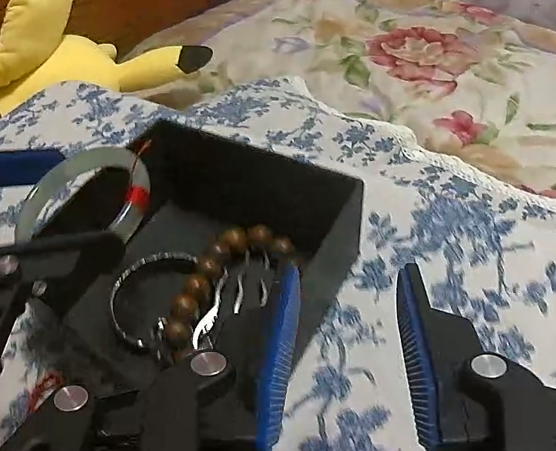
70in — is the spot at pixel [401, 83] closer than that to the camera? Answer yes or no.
Yes.

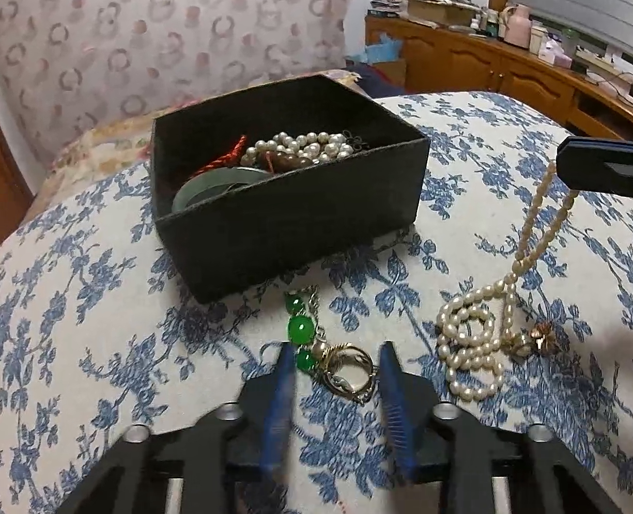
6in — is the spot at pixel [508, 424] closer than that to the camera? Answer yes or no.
Yes.

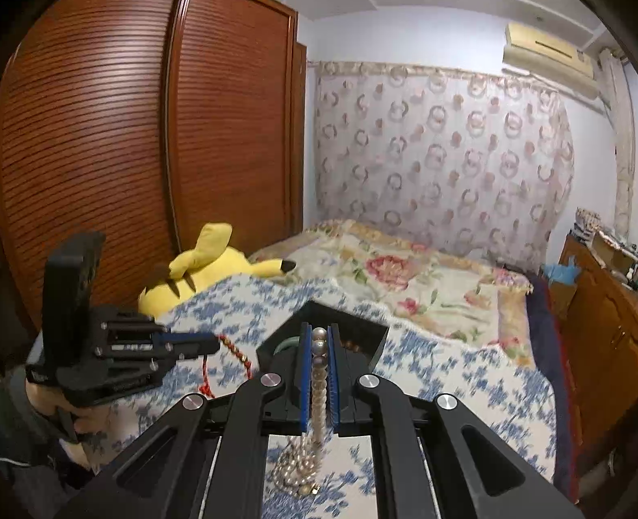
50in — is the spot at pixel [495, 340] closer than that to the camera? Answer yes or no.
Yes.

